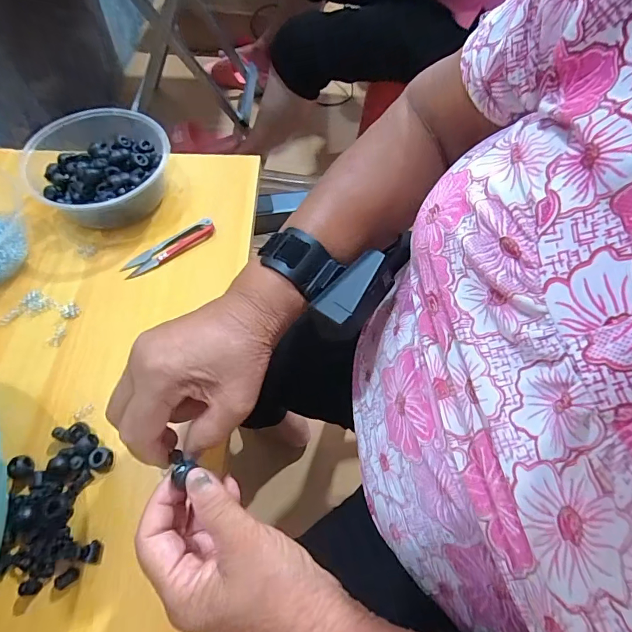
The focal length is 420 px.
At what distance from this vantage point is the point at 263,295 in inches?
11.36

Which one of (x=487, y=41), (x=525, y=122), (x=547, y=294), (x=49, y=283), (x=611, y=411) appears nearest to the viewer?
(x=611, y=411)

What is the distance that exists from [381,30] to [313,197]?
79.3 centimetres

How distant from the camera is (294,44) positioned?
2.723ft

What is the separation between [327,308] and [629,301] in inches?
6.51

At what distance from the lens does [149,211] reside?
478 millimetres

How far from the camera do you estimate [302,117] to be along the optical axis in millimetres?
1163

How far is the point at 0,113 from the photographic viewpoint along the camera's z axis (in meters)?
0.917

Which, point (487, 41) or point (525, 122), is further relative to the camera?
point (487, 41)

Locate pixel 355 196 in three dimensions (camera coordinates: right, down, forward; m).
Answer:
(0.030, -0.089, 0.309)

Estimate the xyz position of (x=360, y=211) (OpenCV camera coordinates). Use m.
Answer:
(0.033, -0.077, 0.309)

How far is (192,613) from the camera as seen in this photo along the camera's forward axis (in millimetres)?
229

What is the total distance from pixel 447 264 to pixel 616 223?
7.6cm

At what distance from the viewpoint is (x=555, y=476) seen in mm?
169

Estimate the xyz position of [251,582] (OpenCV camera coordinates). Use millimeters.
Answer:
(-34, 142, 226)

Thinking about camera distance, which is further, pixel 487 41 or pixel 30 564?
pixel 30 564

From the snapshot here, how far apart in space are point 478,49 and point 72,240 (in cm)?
42.1

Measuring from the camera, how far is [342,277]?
29.6cm

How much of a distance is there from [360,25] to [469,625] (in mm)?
998

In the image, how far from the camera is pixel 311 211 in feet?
1.032

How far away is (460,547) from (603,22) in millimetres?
273

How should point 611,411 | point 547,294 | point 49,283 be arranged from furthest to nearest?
1. point 49,283
2. point 547,294
3. point 611,411

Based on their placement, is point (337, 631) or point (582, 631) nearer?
point (582, 631)
